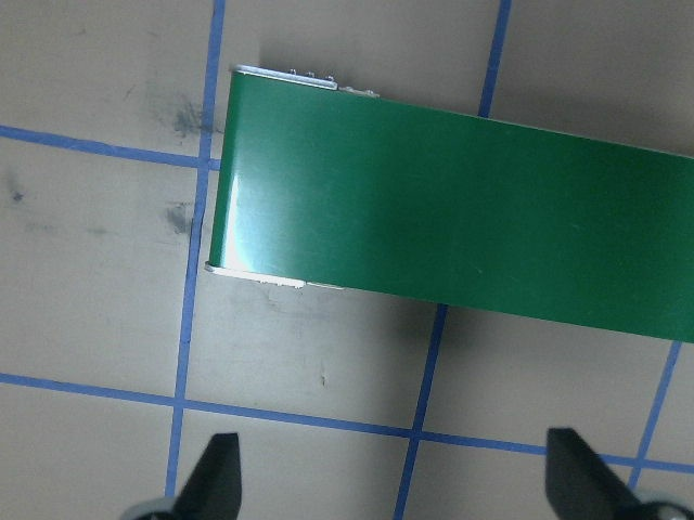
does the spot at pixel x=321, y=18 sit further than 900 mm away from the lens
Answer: No
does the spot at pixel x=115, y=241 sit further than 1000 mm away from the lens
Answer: No
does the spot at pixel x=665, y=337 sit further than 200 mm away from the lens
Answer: Yes
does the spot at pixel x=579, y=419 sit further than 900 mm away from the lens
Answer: No
